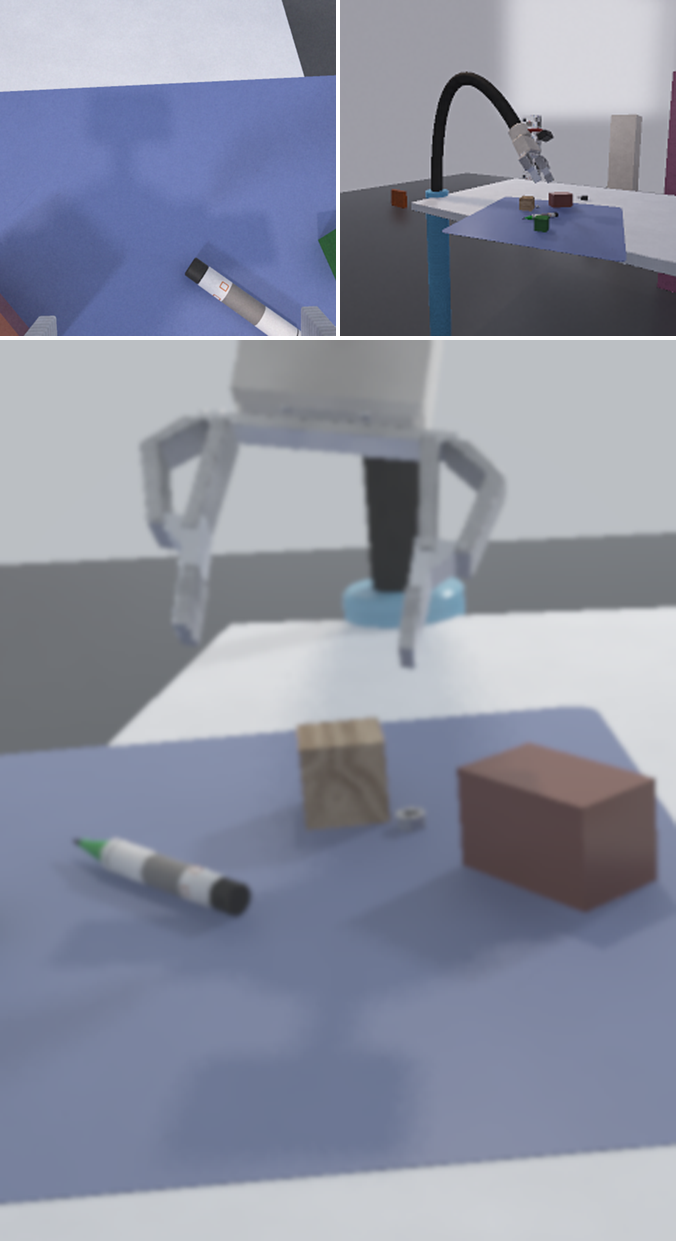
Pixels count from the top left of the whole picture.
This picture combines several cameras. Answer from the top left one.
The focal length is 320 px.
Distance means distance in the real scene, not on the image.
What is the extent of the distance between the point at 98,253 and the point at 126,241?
2.1 cm

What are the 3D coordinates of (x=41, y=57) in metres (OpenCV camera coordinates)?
(-0.127, -0.110, 0.322)

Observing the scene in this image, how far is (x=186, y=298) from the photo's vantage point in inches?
8.58

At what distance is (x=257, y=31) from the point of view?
1.278 ft

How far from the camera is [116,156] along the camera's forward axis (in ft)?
0.889

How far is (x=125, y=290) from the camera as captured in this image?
21.7 cm

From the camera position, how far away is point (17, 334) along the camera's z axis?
0.159 meters

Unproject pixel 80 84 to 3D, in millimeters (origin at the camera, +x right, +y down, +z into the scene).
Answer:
(-85, -80, 309)

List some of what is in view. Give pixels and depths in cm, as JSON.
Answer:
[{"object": "marker", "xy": [239, 300], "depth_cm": 20.7}]

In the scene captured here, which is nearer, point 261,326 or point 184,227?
point 261,326

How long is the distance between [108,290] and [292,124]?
0.758 ft

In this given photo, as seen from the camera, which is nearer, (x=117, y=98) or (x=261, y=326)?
(x=261, y=326)

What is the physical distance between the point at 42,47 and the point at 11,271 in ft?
0.740

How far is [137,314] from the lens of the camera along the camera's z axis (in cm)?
21.0

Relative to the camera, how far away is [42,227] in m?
0.233

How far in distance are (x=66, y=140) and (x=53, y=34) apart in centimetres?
14.1

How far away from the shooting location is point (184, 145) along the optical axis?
0.285 metres
